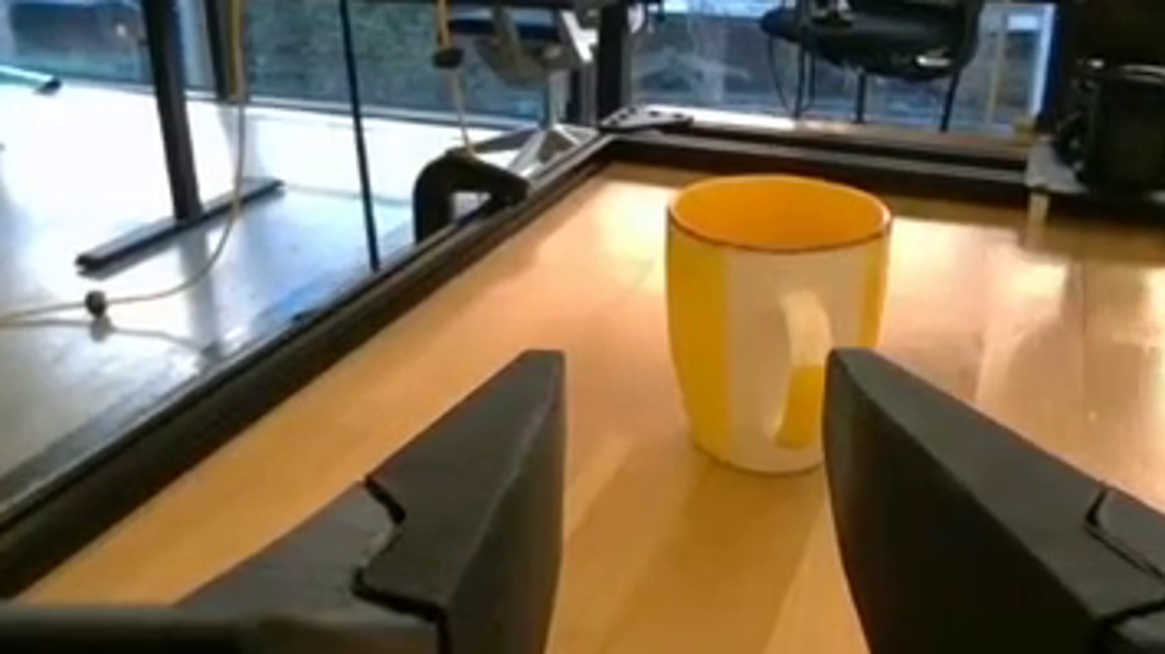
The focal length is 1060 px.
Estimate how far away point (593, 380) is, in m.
0.502
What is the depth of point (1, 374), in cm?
231.2
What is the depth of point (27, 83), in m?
4.479
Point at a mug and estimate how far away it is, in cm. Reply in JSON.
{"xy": [777, 299], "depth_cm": 38.0}
